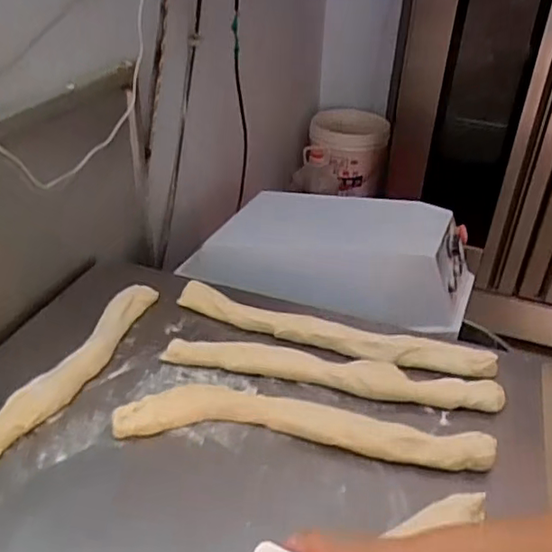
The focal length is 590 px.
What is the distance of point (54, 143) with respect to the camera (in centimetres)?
112.3

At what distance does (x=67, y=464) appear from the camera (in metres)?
0.72

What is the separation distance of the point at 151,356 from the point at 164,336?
0.05m

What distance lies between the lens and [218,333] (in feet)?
3.17

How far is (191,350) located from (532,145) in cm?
129.1

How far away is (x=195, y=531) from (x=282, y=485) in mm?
116

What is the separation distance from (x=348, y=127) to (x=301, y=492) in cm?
166.1

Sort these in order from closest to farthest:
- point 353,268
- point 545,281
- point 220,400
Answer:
point 220,400 < point 353,268 < point 545,281

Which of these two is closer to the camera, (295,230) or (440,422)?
(440,422)

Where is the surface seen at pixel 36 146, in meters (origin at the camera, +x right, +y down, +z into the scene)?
(-0.450, -0.243, 1.112)

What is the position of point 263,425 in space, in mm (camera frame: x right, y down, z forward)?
(-16, 197, 783)

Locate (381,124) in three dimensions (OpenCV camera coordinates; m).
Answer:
(0.399, -0.577, 2.248)

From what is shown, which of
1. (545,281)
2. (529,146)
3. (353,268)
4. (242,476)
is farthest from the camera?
(545,281)

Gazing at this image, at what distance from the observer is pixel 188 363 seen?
0.88 m

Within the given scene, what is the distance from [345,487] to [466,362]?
282 millimetres

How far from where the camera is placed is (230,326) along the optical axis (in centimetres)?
96.7

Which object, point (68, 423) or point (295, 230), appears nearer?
point (68, 423)

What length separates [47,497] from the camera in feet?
2.25

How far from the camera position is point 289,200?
4.297 ft

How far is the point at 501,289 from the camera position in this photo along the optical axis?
201.0 centimetres

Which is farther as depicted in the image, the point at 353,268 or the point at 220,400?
the point at 353,268

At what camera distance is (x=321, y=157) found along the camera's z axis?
6.659 ft

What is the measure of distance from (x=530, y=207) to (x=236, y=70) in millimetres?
992
